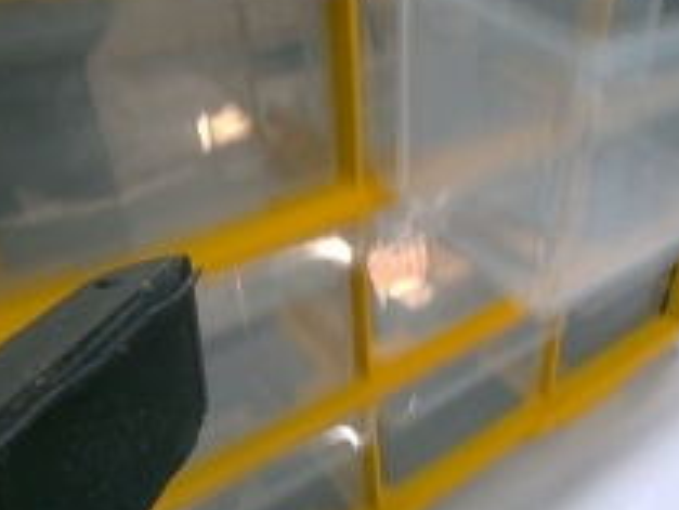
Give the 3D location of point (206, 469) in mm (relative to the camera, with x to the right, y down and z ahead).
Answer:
(-47, 79, 274)

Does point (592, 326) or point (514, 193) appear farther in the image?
point (592, 326)

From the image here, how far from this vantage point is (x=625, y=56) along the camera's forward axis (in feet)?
0.450

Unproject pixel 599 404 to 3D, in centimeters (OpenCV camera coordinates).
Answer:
(16.5, 9.6, 43.0)

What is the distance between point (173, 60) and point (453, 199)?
0.085 meters

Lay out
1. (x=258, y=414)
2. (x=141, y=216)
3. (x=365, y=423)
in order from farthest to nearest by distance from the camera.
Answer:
(x=365, y=423) > (x=258, y=414) > (x=141, y=216)

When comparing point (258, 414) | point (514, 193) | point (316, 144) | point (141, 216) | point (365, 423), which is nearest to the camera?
point (514, 193)

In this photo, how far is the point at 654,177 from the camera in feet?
0.606

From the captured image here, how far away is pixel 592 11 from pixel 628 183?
81 millimetres

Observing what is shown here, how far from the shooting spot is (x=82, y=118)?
192 mm

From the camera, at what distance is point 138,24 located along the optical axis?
185 mm

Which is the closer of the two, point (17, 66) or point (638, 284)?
point (17, 66)

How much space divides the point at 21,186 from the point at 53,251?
21mm

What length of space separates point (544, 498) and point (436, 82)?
0.278 meters

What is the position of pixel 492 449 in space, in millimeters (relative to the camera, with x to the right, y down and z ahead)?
(85, 108, 385)

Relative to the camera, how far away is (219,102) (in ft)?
0.685

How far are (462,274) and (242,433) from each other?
0.368 feet

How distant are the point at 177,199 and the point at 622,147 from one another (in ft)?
0.418

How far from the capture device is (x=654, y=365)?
17.78 inches

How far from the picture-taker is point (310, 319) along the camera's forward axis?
0.270 metres

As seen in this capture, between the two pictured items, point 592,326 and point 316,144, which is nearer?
point 316,144

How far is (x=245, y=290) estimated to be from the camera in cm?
24.0

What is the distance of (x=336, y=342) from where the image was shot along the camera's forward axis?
11.18 inches
